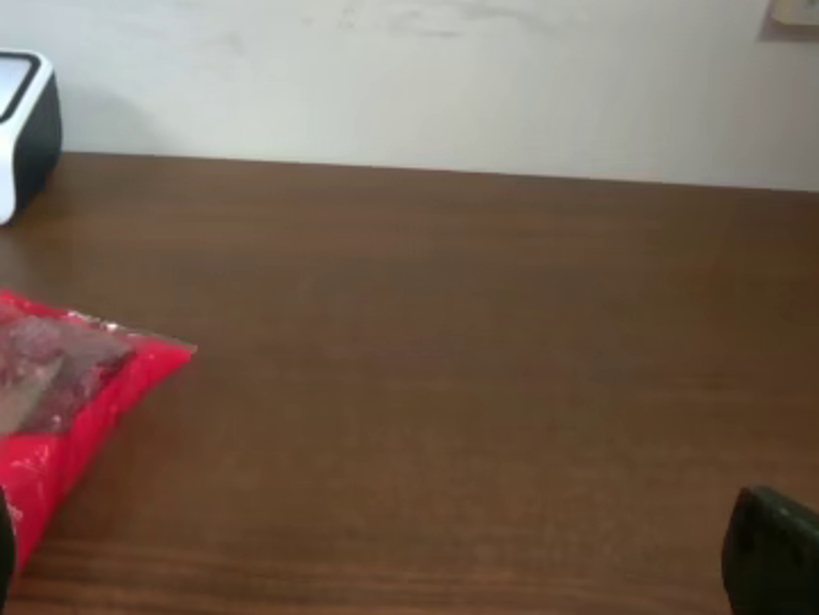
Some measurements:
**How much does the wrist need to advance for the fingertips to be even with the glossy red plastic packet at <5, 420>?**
6.7 in

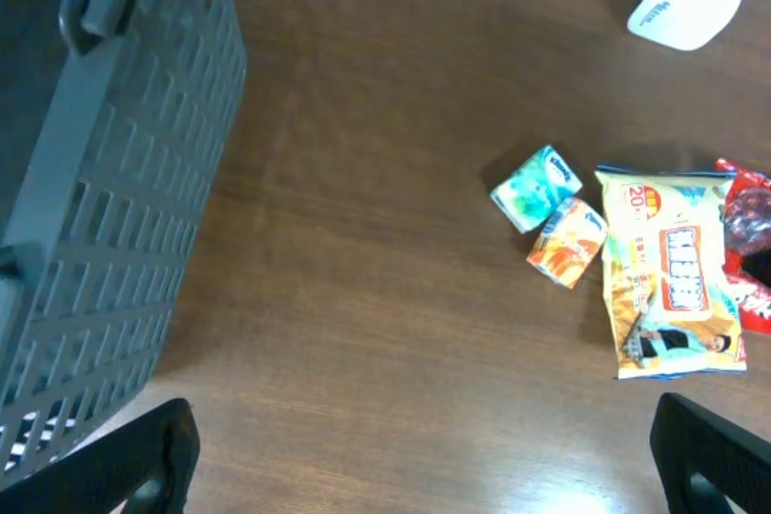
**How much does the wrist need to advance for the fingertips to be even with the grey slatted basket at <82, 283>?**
4.9 in

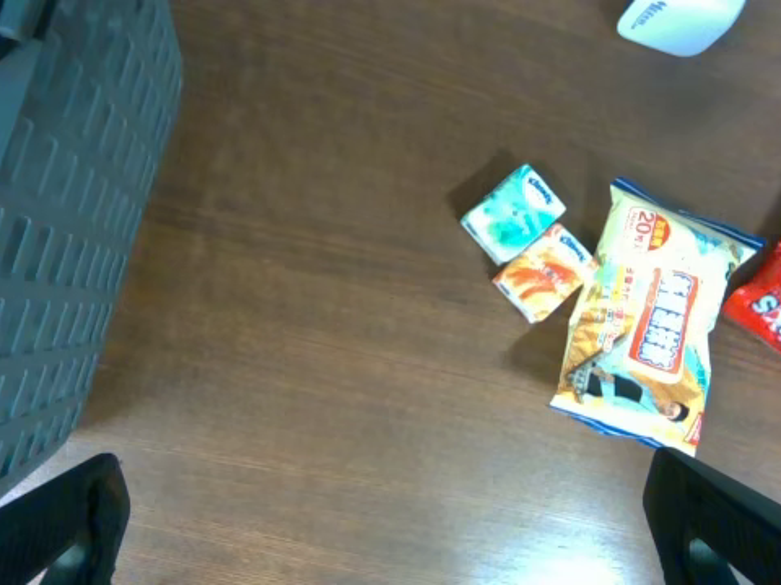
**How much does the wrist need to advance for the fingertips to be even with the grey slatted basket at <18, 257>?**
5.4 in

